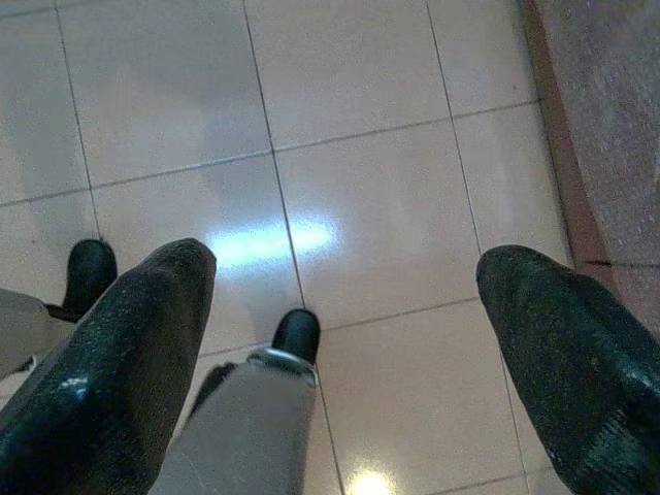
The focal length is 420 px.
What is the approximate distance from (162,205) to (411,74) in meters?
0.458

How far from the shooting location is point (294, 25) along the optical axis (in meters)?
0.673

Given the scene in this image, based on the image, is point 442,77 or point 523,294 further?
point 442,77

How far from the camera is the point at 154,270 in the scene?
78 millimetres

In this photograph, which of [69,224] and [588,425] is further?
[69,224]

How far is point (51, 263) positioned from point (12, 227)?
8.5 cm

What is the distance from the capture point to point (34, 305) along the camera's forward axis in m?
0.436

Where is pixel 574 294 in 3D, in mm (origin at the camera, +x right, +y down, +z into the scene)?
(43, 9, 71)

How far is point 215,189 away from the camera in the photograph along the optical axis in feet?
2.162

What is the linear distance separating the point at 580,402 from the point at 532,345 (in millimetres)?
15

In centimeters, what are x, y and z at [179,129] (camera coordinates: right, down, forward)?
(-24.3, -18.0, 66.3)

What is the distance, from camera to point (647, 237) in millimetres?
434

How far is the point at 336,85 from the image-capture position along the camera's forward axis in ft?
2.196

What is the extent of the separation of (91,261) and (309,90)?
0.440 m

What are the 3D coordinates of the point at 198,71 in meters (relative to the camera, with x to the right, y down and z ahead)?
(-0.214, -0.276, 0.668)

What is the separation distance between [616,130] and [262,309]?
0.521 m

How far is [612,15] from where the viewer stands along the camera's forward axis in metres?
0.418

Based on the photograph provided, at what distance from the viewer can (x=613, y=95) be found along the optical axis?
43.5 cm

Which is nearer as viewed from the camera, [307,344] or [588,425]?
[588,425]

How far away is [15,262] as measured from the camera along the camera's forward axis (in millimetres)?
645

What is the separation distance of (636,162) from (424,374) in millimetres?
413
